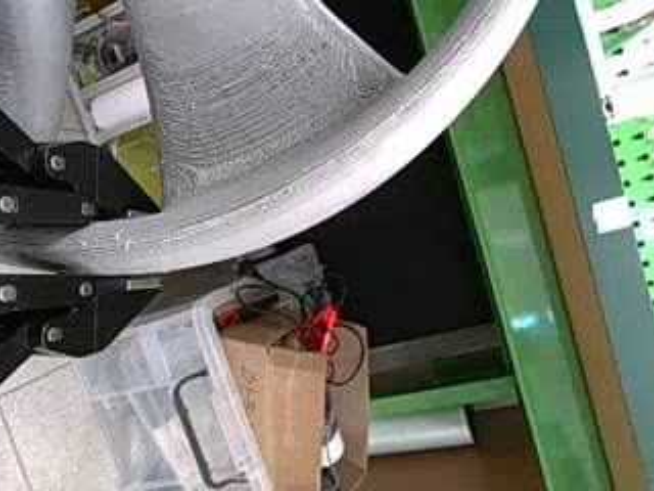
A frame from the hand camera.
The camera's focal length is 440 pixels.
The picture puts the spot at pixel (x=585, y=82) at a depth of 27.0cm.
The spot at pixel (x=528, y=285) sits 41.7cm from the camera.
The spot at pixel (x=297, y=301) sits 91.8cm from the camera.
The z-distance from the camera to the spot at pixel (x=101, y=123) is 97.5cm.
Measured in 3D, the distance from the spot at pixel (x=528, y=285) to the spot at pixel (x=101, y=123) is 93.7cm.
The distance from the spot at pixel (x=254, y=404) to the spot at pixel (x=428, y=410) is 56.6cm.
